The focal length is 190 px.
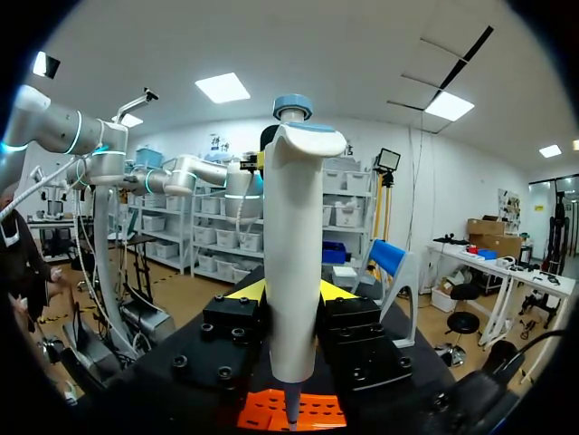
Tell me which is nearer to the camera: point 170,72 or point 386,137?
point 170,72

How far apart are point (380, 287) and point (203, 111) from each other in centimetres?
339.0

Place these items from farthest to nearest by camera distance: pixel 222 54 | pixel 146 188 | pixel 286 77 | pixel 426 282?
1. pixel 426 282
2. pixel 286 77
3. pixel 222 54
4. pixel 146 188

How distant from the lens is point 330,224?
7.272ft

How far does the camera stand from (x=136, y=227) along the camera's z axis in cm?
265.9

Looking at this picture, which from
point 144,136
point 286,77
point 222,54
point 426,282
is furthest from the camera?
point 144,136

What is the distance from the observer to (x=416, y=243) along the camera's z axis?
2.491 metres

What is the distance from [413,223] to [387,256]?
257.5cm

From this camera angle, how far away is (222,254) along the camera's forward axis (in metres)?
2.698

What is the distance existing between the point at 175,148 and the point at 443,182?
194.41 inches

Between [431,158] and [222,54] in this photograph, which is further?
[431,158]

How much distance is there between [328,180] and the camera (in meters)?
2.212

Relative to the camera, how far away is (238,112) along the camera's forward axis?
2.760 meters

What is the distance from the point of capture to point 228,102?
7.958 ft

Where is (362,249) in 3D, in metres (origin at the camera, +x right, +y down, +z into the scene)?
(0.952, 0.518, 2.487)

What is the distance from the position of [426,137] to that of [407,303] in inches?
103.53

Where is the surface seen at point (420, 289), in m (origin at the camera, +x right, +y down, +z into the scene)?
(1.938, 1.183, 2.272)

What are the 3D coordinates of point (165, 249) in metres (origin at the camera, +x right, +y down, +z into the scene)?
(-2.107, 0.616, 2.581)

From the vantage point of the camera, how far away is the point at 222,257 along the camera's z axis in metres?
2.574

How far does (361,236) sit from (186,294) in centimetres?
244.9

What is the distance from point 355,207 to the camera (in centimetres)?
201.4

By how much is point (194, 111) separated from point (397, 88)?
3.057 meters
